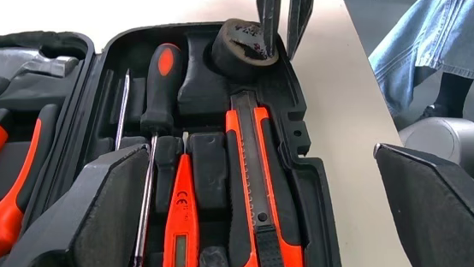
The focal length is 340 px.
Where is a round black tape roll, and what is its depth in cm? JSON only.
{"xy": [240, 58], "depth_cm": 24.2}
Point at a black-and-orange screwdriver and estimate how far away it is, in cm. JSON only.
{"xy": [164, 77], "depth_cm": 24.1}
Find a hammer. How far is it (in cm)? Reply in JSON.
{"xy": [12, 61], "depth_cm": 26.4}
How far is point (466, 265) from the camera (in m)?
0.065
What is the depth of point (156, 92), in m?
0.232
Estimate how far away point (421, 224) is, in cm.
7.9
